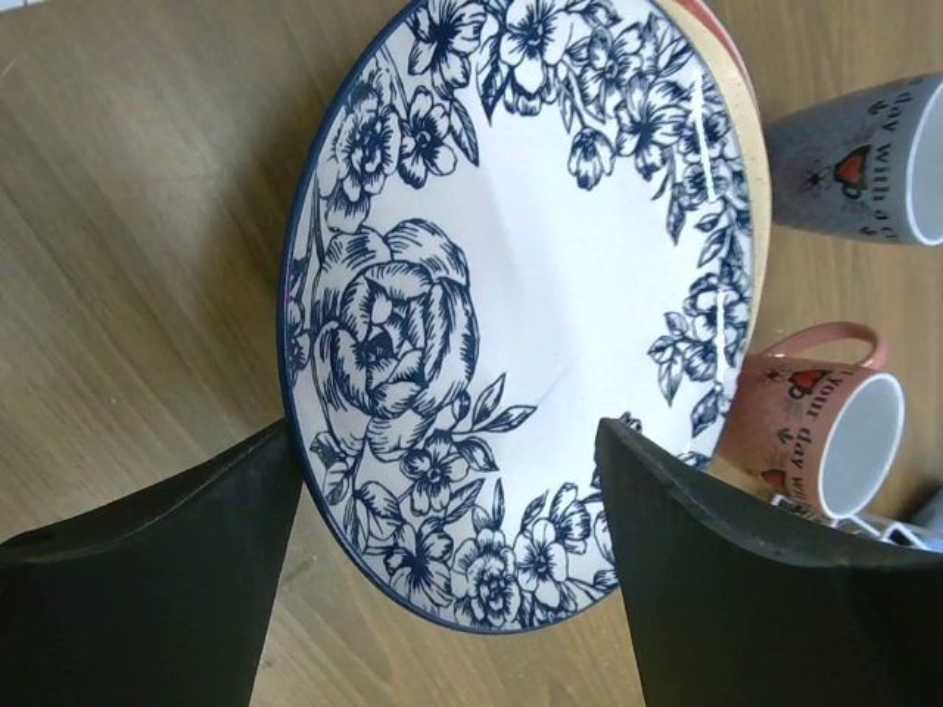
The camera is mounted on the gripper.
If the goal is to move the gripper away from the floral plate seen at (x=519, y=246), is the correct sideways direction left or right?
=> left
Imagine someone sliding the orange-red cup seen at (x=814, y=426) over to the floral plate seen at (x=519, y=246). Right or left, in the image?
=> left
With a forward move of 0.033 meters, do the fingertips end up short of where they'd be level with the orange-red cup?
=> yes
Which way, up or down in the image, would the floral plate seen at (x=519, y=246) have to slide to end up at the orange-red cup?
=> down
